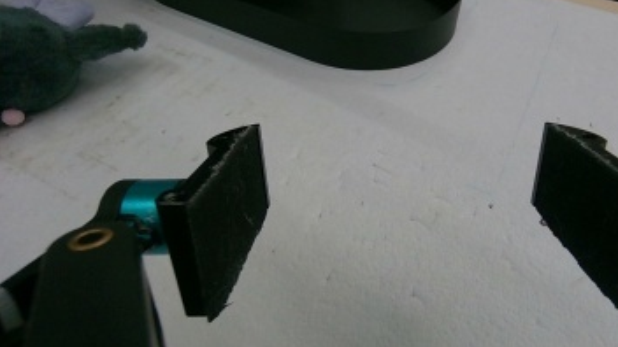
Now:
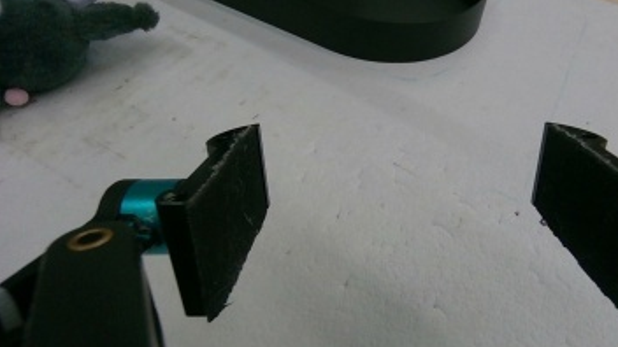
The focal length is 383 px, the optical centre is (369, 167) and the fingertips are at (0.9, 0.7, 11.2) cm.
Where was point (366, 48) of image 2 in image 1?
[346, 57]
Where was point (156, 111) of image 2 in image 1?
[146, 124]
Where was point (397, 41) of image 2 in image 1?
[375, 49]
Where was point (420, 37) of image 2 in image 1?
[398, 45]
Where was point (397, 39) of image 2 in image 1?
[375, 47]
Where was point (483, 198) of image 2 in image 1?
[458, 193]
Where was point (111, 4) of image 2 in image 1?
[101, 26]
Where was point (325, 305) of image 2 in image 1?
[309, 298]
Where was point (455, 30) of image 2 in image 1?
[431, 37]
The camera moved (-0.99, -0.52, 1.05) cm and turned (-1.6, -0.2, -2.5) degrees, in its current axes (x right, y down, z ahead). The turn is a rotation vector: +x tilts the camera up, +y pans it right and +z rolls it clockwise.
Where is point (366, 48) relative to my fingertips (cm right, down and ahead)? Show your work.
Match in image 1: (346, 57)
Lens distortion: small
Corrected for the turn = (346, 57) rotated by (1.6, 0.2, 2.5) degrees = (352, 44)
Disparity in x = 352 - 366 = -14 px
Pixels from centre = 352 - 369 = -17 px
Depth = (focal length · move right - pixels from centre · move ahead) / disparity = (383 · (-0.99) - (-17) · 1.05) / (-14) = (-379.17 - (-17.85)) / (-14) = -361.32 / (-14) = 25.8 cm
Right of the camera = (x - centre x) · depth / focal length = (366 - 369) · 25.8 / 383 = -0.2 cm
Down from the camera = (y - centre y) · depth / focal length = (48 - 167) · 25.8 / 383 = -8.0 cm
From the fingertips = (right, down, depth) - fingertips = (-0.2, -8.0, 25.8) - (0.9, 0.7, 11.2) = (-1.1, -8.7, 14.6) cm
Is that point where the fingertips would close? no
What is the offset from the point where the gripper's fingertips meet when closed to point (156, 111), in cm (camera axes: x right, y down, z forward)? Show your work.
Match in image 1: (146, 124)
Lens distortion: small
Corrected for the turn = (146, 124) rotated by (1.6, 0.2, 2.5) degrees = (149, 104)
Disparity in x = 149 - 156 = -7 px, too small to triangulate
Estimated depth ≈ 21.4 cm
Right of the camera = (x - centre x) · depth / focal length = (156 - 369) · 21.4 / 383 = -11.9 cm
Down from the camera = (y - centre y) · depth / focal length = (111 - 167) · 21.4 / 383 = -3.1 cm
From the fingertips = (right, down, depth) - fingertips = (-11.9, -3.1, 21.4) - (0.9, 0.7, 11.2) = (-12.8, -3.8, 10.2) cm
Is that point where the fingertips would close? no
